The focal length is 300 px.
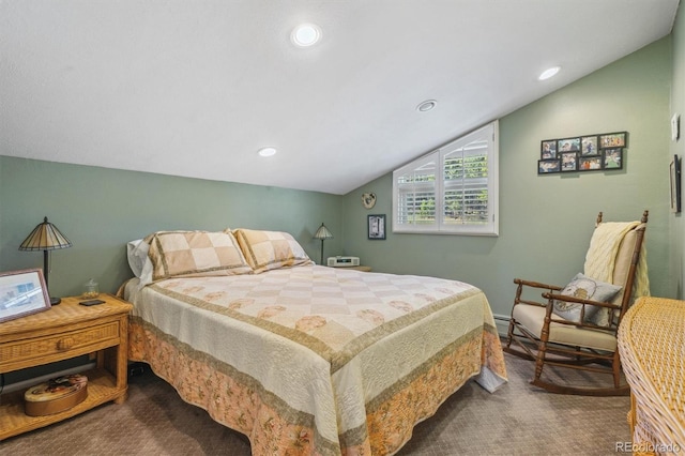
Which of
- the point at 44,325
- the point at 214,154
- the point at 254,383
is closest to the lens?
the point at 254,383

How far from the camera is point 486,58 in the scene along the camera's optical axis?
2.22m

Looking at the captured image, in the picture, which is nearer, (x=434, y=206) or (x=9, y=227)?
(x=9, y=227)

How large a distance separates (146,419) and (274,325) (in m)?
1.20

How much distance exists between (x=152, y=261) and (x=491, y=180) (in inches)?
128

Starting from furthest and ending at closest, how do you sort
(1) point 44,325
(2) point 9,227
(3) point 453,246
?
1. (3) point 453,246
2. (2) point 9,227
3. (1) point 44,325

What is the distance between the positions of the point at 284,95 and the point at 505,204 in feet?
8.14

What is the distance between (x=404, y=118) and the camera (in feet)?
9.14

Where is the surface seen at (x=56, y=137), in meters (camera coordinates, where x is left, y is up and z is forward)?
(1.83, 0.58, 1.95)

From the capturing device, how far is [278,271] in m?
2.72

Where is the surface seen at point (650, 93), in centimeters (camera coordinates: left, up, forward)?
(-262, 114, 260)

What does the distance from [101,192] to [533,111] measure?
396 cm

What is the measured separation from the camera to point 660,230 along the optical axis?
255cm

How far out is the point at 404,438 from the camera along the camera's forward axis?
139 cm

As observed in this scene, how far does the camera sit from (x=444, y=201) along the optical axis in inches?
140

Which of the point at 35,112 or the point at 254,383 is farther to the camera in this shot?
the point at 35,112

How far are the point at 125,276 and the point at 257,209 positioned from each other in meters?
1.39

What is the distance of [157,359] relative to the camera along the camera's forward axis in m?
1.92

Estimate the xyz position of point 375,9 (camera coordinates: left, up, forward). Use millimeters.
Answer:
(-176, 1178, 1641)

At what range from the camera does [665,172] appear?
8.31ft

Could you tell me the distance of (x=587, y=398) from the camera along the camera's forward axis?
2.04 meters

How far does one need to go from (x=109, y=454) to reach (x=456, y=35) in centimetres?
305

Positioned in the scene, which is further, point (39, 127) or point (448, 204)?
point (448, 204)
